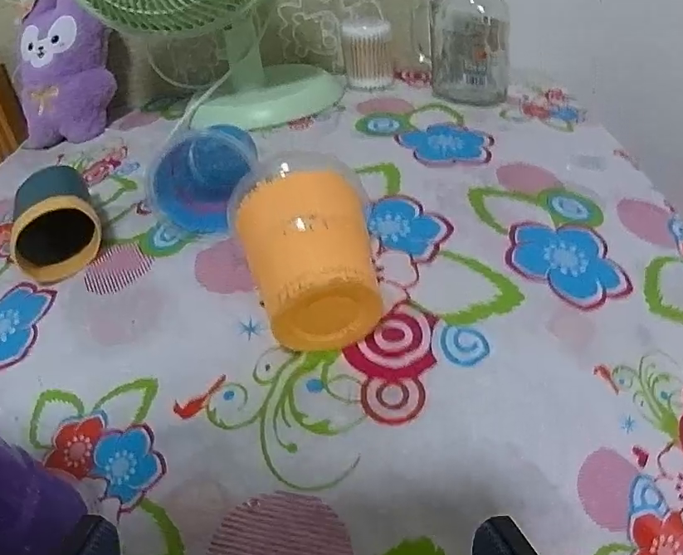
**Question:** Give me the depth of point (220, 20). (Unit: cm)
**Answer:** 41.3 cm.

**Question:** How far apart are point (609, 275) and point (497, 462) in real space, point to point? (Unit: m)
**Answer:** 0.155 m.

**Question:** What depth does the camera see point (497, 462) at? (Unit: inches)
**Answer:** 7.7 in.

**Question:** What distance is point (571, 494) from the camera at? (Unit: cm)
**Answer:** 17.9 cm.

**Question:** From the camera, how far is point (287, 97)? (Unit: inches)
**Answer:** 19.5 in.

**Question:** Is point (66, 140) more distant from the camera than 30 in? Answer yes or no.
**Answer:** No.

